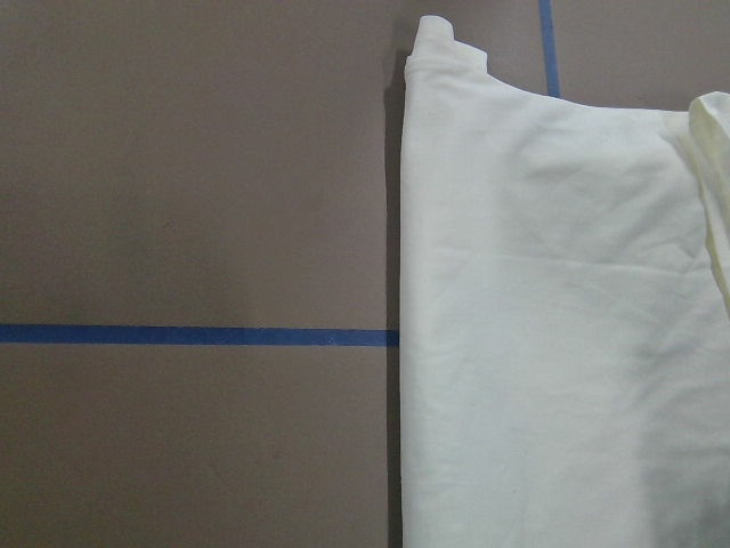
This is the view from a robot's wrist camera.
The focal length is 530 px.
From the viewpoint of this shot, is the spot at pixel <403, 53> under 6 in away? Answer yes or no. No.
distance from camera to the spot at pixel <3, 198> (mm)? 294 mm.
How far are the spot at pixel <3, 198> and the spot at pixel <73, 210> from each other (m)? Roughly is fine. 0.04 m.
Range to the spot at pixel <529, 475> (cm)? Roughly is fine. 32 cm.
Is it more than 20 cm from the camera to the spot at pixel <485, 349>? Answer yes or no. Yes.
